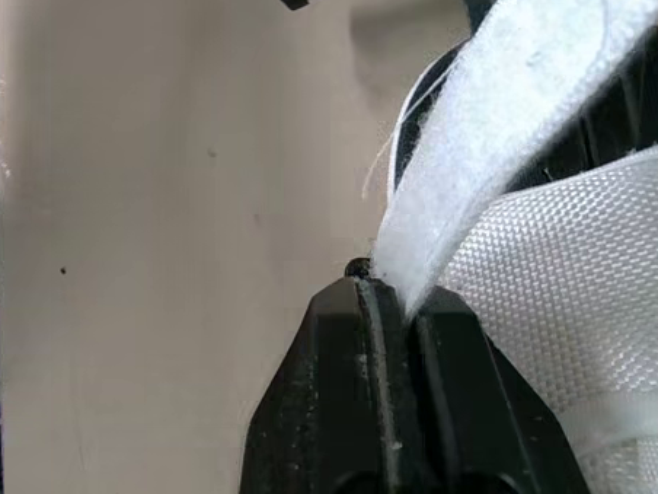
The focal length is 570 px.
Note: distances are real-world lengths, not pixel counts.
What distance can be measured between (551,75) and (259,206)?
0.339 ft

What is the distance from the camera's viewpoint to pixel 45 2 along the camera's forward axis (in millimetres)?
188

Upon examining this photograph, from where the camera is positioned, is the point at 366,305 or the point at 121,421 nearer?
the point at 366,305

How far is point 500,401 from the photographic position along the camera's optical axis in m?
0.063

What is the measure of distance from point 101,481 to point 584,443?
0.129 metres

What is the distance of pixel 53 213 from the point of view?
0.177m

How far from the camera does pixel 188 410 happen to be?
151 mm

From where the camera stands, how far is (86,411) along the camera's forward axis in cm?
16.2

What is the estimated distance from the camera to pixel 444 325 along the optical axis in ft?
0.229

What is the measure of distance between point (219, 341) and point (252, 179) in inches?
1.74

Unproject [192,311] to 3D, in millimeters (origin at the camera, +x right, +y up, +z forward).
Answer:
(-37, -17, 155)

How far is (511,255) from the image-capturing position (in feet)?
0.333

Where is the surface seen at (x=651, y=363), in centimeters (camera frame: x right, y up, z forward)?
(5.1, -1.8, 8.8)

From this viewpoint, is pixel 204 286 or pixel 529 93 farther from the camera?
pixel 204 286

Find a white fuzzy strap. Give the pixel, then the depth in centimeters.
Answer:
[549,63], 6.0 centimeters

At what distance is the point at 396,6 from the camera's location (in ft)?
0.472

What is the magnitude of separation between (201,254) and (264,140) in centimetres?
3.6

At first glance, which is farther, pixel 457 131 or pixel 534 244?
pixel 534 244
